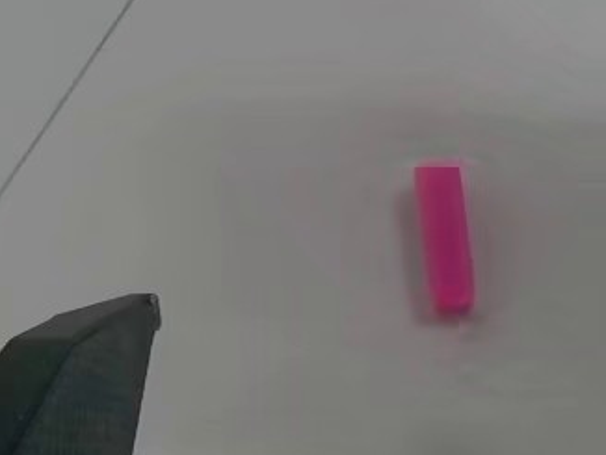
Q: depth of the surface at (376, 214)
Answer in a sentence.
A: Relative to the camera, the surface at (376, 214) sits at a depth of 17.1 centimetres.
Q: What depth would a depth sensor at the camera report for the surface at (447, 366)? Answer in a sentence.
A: The depth of the surface at (447, 366) is 15.0 centimetres.
Q: the depth at the surface at (508, 238)? Answer in a sentence.
A: By my estimate, the surface at (508, 238) is 15.8 centimetres from the camera.
Q: How much distance separates the camera from the surface at (513, 188)? Answer in a sentence.
A: From the viewpoint of this photo, the surface at (513, 188) is 16.3 centimetres away.
Q: Distance from camera to the surface at (432, 149): does it exceed 8 centimetres?
A: yes
Q: What depth would a depth sensor at the camera report for the surface at (389, 188)? Answer in a sentence.
A: By my estimate, the surface at (389, 188) is 17.3 centimetres from the camera.
Q: What distance separates the surface at (112, 333) from the camera? Answer in a sentence.
A: The surface at (112, 333) has a depth from the camera of 8.5 centimetres.
